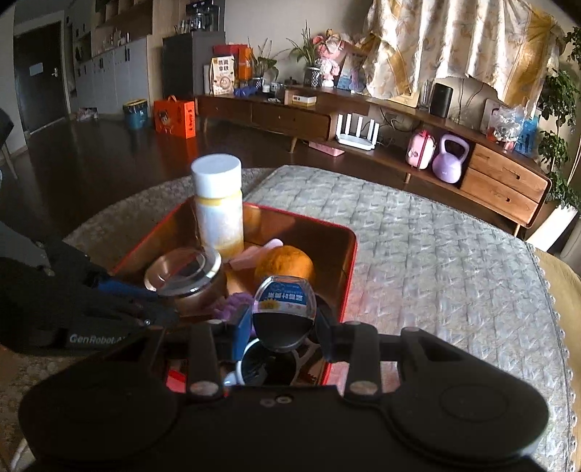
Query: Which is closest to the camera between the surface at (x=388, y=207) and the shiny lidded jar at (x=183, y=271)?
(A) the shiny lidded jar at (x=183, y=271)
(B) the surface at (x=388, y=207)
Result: A
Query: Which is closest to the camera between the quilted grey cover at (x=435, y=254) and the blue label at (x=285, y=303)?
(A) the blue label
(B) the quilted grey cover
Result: A
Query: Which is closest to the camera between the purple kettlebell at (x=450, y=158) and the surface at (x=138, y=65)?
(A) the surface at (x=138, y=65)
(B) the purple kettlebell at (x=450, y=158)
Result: B
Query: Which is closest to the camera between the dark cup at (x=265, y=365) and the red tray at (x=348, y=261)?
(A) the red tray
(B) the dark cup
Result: B
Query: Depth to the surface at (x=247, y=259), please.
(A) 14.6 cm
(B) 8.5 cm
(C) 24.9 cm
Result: C
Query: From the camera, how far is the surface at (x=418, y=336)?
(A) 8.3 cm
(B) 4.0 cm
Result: A
